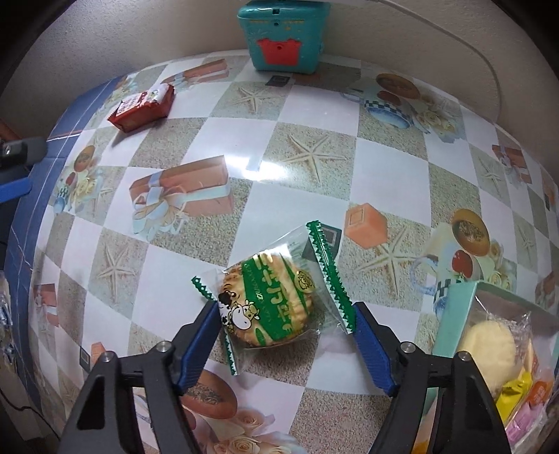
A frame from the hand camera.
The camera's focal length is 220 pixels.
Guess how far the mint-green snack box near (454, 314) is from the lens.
9.7 centimeters
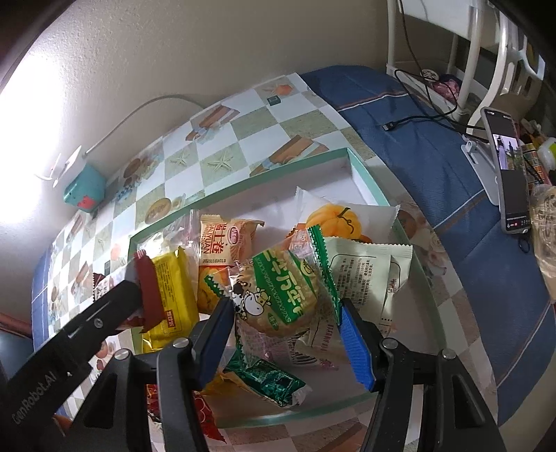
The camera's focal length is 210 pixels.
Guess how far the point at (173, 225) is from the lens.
21.6 centimeters
